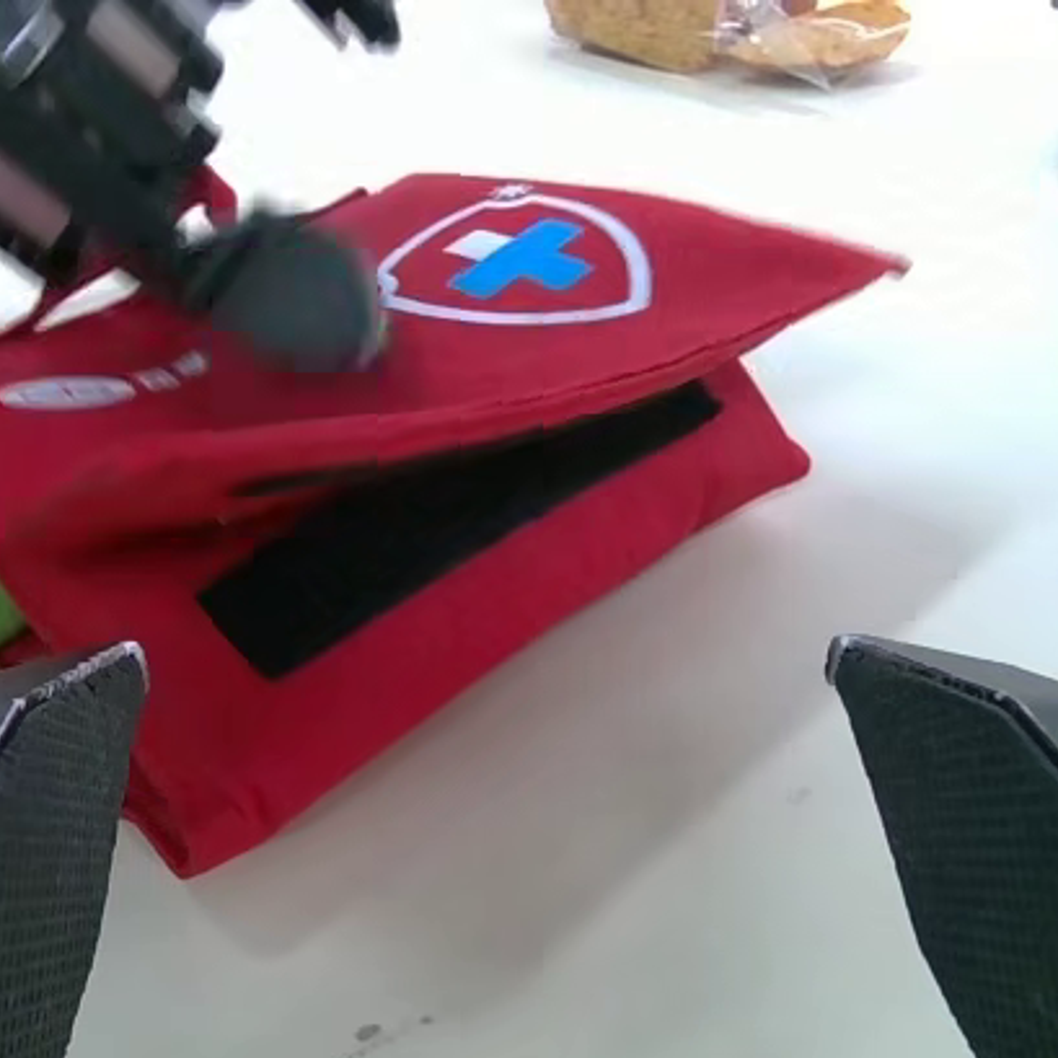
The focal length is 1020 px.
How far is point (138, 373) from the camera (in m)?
0.23
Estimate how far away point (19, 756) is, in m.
0.07
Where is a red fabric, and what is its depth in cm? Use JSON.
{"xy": [133, 536], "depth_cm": 18.3}
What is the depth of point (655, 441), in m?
0.22
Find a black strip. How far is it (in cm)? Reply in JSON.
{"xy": [381, 541], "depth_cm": 19.8}
